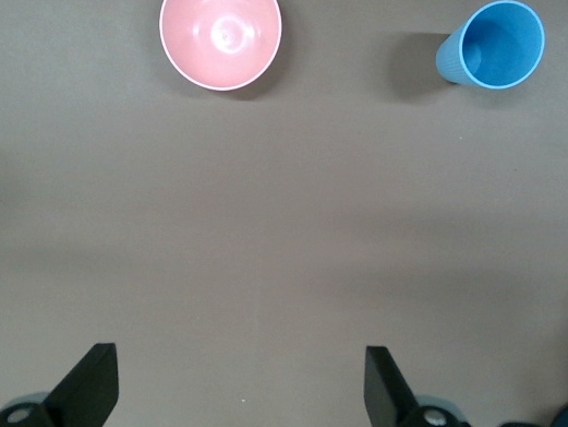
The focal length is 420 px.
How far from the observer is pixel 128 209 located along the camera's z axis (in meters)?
0.560

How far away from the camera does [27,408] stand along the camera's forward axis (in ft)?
0.355

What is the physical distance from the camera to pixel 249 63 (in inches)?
19.44

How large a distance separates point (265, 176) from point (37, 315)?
38.7cm

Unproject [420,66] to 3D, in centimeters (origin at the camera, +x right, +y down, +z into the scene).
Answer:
(16.7, -18.1, 51.7)

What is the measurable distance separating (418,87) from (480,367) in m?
0.403

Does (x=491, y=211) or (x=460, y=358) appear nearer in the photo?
(x=491, y=211)

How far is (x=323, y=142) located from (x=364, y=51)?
0.121m

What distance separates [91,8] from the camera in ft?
1.646

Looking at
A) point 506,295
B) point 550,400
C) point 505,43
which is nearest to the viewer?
point 505,43

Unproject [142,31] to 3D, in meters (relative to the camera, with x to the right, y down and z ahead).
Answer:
(-0.175, -0.225, 0.508)

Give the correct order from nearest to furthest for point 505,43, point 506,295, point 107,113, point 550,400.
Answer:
point 505,43
point 107,113
point 506,295
point 550,400

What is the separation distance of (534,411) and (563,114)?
42.5 cm

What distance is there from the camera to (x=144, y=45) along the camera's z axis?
0.512 meters

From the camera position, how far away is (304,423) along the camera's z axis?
63.6cm

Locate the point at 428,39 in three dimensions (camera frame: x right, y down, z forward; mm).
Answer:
(176, -211, 509)

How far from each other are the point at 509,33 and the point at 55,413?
51.4cm

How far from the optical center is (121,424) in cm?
64.0

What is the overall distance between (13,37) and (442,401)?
30.04 inches

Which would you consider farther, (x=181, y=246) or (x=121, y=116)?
(x=181, y=246)

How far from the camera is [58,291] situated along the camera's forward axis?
58.9 centimetres

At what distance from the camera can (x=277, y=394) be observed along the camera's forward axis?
62.5cm
